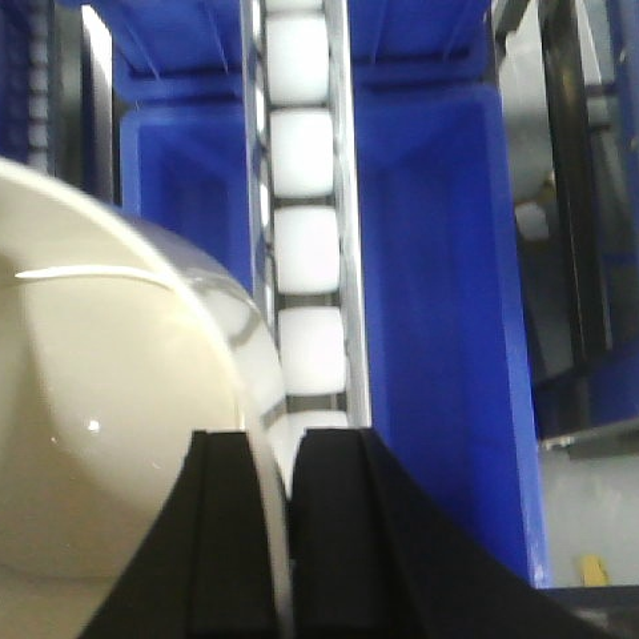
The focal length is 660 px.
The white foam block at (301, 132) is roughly 0.8 inches across.
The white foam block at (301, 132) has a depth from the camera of 9.2 inches.
